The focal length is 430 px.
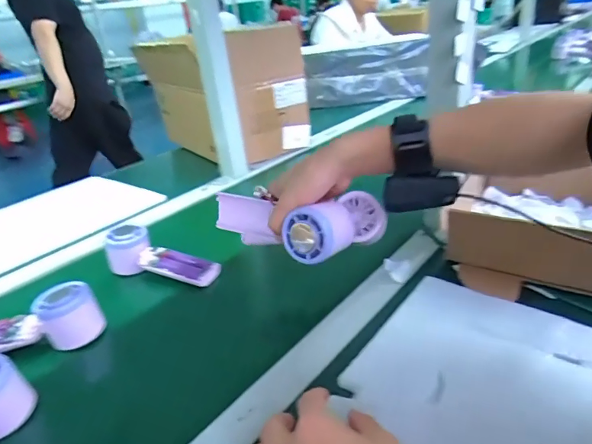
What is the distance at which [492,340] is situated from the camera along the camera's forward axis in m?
0.390

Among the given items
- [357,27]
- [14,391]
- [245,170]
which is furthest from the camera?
[357,27]

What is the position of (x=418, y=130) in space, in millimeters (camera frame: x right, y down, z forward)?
(114, -86, 396)

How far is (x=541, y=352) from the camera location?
0.372 metres

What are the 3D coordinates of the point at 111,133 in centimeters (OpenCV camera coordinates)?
(-95.1, -45.5, 220.0)

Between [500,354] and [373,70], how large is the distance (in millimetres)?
1092

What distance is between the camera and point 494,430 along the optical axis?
1.036ft

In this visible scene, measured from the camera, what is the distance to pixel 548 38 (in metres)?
2.249

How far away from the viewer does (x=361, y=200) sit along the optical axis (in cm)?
45.5

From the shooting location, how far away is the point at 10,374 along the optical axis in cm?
37.6

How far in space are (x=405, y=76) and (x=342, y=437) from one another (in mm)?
1229

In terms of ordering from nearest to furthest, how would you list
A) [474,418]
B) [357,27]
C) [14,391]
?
1. [474,418]
2. [14,391]
3. [357,27]

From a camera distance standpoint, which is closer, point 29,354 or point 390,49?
point 29,354

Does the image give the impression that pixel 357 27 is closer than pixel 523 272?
No

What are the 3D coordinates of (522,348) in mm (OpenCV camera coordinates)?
(201, 112, 378)

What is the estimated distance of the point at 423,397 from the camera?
348 mm

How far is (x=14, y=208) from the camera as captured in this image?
829mm

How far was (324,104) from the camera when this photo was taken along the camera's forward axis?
4.335 feet

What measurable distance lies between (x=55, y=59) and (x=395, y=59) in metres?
1.407

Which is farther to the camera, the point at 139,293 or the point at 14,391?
the point at 139,293

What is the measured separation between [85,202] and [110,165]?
156.0cm

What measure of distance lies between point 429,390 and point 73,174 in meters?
2.257

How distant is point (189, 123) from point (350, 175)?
2.452 ft
